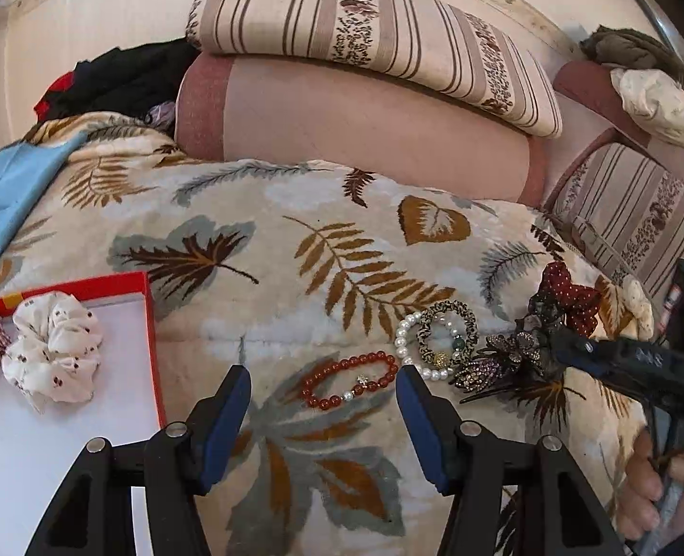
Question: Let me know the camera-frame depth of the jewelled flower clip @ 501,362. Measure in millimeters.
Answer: 226 millimeters

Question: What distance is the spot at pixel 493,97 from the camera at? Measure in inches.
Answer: 16 inches

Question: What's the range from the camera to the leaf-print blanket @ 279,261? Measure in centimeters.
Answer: 27 centimeters

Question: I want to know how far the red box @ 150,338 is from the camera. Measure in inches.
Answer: 6 inches

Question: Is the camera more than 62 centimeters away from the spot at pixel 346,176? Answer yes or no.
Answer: no

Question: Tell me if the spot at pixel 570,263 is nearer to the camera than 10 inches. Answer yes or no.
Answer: no

